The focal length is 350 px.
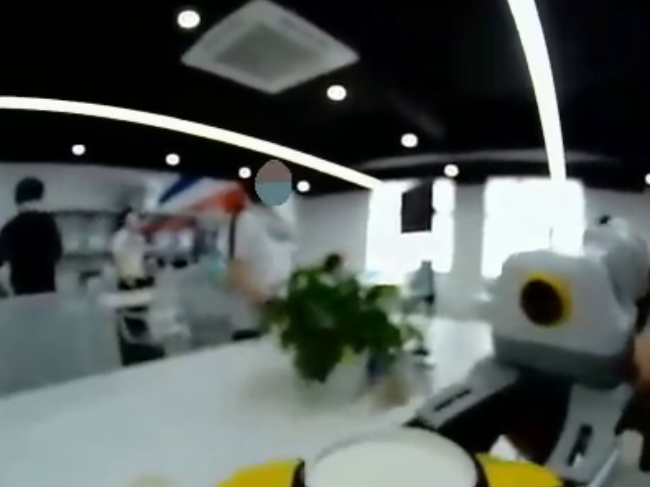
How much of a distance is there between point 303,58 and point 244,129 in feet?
7.639

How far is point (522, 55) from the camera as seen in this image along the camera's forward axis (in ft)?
7.441

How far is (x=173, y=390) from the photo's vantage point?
2.627 ft

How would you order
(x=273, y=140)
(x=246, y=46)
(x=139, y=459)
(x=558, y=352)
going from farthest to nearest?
1. (x=273, y=140)
2. (x=246, y=46)
3. (x=139, y=459)
4. (x=558, y=352)

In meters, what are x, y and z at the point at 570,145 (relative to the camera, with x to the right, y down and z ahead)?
(2.943, -1.396, 3.503)

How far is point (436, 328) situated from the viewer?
165.3 cm

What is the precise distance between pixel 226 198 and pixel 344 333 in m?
4.987

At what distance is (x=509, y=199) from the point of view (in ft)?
14.963

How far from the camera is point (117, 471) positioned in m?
0.416

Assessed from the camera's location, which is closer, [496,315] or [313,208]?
[496,315]

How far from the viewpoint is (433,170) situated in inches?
209.80

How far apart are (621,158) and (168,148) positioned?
20.147 feet

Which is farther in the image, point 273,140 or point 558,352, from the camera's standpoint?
point 273,140

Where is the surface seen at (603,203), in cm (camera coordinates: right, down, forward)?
(372.9, -76.6, 371.3)

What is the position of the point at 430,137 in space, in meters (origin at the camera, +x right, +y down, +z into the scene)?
(1.340, -1.460, 4.410)

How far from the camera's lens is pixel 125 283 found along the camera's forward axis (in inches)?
148.51

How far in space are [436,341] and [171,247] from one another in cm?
429.4

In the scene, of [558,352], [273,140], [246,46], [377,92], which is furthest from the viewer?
[273,140]

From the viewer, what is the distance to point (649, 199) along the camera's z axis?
3.266 metres

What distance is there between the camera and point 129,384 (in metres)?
0.811

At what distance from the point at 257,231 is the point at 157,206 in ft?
12.438

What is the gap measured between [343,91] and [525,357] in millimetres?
3075

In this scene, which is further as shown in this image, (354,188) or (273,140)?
(354,188)
